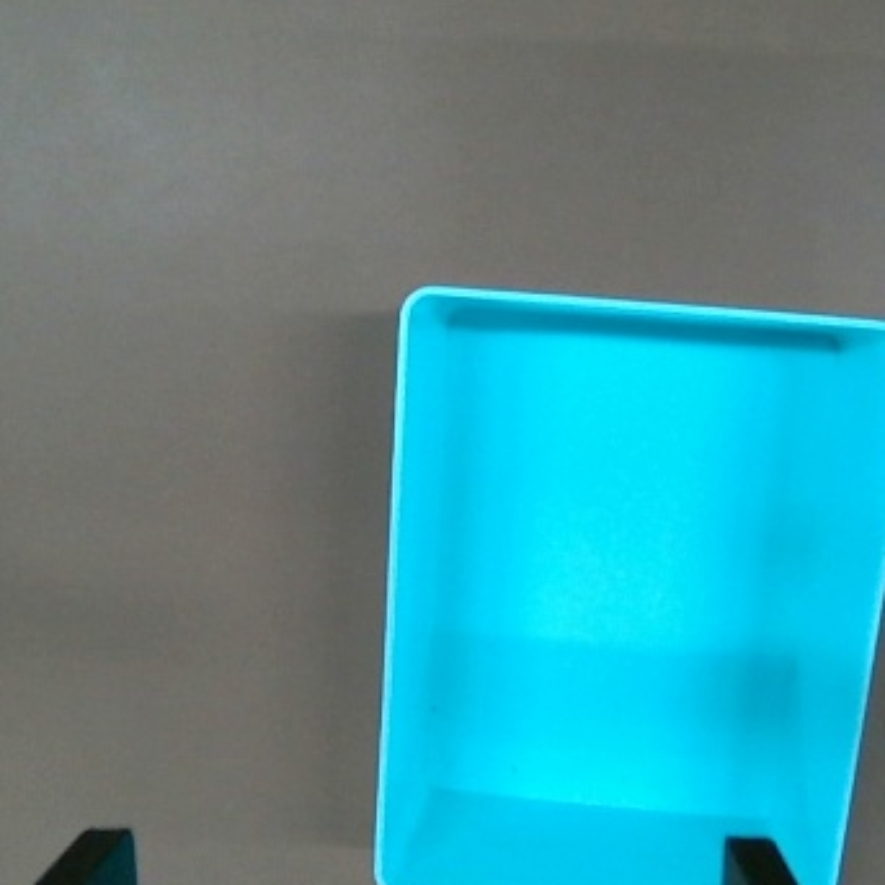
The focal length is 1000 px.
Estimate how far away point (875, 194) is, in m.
0.50
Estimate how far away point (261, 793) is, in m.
0.59
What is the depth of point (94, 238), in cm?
53.4
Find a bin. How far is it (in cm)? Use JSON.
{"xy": [641, 605], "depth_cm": 55.9}
